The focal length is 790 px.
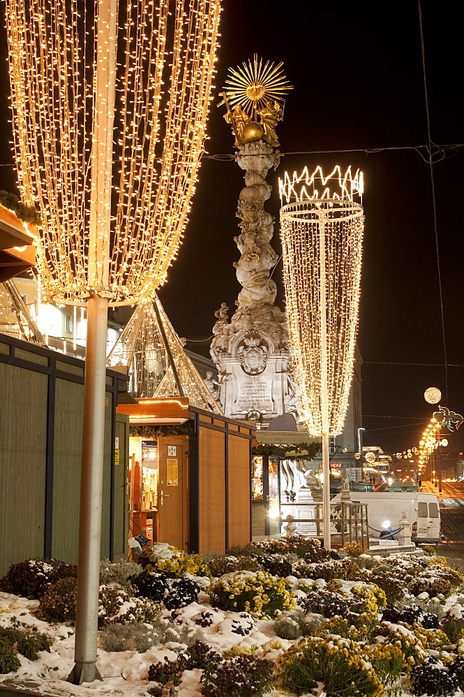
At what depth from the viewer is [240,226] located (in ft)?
133

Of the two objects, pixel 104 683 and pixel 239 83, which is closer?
pixel 104 683

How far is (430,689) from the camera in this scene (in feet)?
25.7

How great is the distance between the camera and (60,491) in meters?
11.4

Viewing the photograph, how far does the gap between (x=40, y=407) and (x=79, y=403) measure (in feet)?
4.12

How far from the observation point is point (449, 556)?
2703 cm

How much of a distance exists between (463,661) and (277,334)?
1174 inches

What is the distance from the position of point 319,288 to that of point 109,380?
9.21 m

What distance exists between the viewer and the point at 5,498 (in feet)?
32.6

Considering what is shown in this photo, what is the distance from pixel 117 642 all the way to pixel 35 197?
15.2 ft

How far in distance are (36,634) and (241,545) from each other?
12741 millimetres

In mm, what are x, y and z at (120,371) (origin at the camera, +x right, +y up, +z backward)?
(-2122, -444, -14938)

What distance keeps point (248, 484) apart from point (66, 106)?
1542 cm

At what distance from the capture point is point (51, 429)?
36.6 feet

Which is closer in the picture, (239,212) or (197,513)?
(197,513)

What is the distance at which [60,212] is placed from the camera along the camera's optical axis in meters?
8.12

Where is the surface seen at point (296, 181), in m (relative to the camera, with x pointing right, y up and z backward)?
(1.67, 4.30, -20.20)

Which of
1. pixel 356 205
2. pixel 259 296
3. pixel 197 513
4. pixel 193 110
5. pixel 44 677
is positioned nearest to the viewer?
pixel 44 677

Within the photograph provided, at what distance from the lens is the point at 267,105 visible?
41.8m

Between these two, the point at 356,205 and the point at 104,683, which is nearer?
the point at 104,683

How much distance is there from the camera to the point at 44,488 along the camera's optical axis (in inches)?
429

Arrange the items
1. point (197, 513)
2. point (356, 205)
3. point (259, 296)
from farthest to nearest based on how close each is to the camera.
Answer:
point (259, 296), point (356, 205), point (197, 513)

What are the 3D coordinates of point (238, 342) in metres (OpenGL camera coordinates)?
(0.34, 0.29, -38.22)
